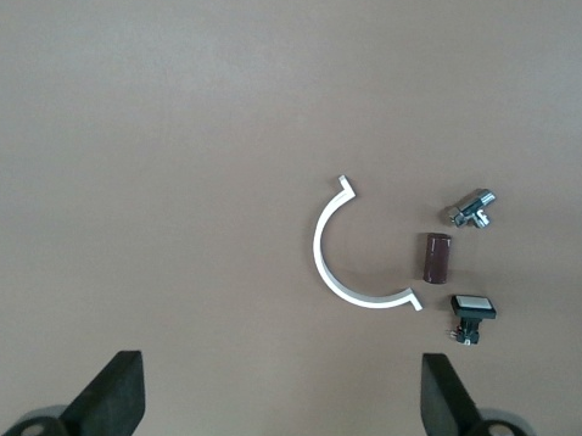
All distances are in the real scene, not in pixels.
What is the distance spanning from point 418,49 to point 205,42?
265 millimetres

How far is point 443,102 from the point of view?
57.5 cm

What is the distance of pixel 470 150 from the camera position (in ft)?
1.91

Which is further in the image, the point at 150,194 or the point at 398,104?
the point at 150,194

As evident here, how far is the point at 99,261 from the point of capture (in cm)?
66.6

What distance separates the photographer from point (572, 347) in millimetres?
624

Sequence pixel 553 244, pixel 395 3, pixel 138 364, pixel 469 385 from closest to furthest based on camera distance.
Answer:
1. pixel 138 364
2. pixel 395 3
3. pixel 553 244
4. pixel 469 385

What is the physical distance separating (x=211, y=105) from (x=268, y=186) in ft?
0.42

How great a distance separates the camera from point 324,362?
2.179ft

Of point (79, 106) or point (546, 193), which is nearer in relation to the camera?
point (546, 193)

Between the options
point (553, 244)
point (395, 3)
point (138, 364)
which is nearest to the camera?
point (138, 364)

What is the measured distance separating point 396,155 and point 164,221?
0.32 m

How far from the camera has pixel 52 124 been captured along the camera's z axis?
0.63 m

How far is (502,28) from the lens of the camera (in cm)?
54.9

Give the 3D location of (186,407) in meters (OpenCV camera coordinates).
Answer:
(-0.151, 0.275, 0.701)

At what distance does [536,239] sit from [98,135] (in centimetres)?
59.0

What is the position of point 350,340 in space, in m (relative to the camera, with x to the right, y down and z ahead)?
(0.082, 0.168, 0.653)

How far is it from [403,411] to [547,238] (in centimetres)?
30.9

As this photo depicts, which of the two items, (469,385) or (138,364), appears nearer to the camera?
(138,364)

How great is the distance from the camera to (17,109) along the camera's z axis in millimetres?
632

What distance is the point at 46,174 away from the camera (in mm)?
647

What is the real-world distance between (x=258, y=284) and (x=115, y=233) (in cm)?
20.8

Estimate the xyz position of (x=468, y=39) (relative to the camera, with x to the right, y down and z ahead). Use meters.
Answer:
(0.216, -0.217, 0.556)
